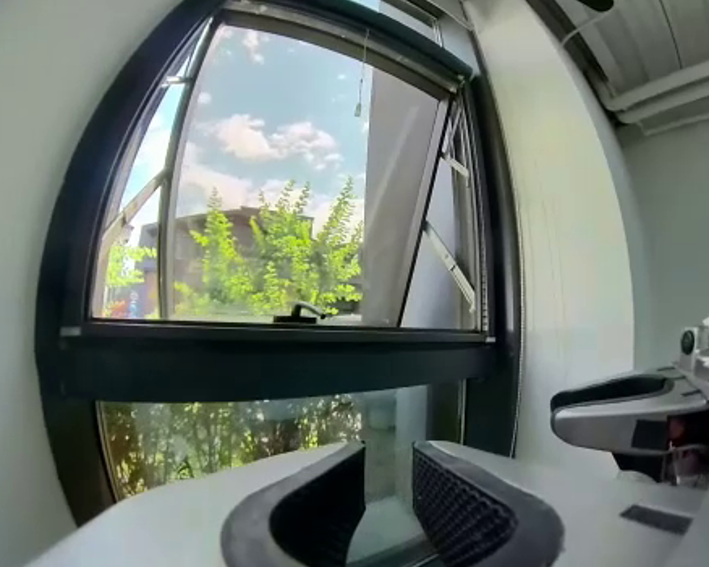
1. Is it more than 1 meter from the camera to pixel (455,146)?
No.
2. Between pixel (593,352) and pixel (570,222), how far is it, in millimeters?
About 258 millimeters.
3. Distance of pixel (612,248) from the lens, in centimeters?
About 29.4 centimeters.
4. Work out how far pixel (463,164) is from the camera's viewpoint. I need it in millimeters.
About 582 millimeters.
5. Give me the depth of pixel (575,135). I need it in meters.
About 0.366 meters.
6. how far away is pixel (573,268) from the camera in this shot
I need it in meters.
About 0.361 meters.
